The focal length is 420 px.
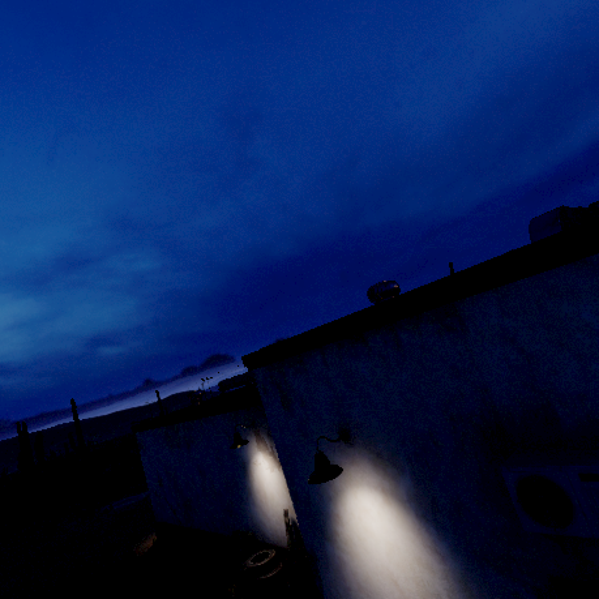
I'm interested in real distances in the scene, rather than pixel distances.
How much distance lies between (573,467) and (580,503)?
27 cm

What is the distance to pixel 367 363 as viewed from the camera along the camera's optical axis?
5.18 meters

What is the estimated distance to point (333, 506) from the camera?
237 inches

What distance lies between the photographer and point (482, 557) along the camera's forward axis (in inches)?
176

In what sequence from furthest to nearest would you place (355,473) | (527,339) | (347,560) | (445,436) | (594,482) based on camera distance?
(347,560), (355,473), (445,436), (527,339), (594,482)

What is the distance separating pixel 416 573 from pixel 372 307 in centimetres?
317

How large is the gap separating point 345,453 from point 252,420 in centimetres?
479

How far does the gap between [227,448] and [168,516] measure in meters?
5.55

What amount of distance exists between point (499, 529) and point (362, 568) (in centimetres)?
229

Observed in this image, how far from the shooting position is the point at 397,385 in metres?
4.91

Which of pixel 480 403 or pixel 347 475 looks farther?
pixel 347 475

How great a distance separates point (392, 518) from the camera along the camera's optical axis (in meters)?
5.28

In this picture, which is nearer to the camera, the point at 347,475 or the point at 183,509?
the point at 347,475

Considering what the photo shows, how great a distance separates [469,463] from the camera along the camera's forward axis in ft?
14.5

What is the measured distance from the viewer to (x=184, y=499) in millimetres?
13509

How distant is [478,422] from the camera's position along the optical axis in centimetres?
426

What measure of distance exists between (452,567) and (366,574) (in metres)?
1.45

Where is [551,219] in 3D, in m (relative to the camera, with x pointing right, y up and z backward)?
(3.47, 1.10, -5.72)

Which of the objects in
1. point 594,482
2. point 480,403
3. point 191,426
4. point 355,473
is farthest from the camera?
point 191,426

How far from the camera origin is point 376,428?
5.24 metres

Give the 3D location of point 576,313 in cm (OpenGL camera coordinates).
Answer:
(229, -11, -348)

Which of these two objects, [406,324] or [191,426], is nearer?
[406,324]

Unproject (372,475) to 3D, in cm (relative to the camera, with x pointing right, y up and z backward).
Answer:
(92, -220, -540)
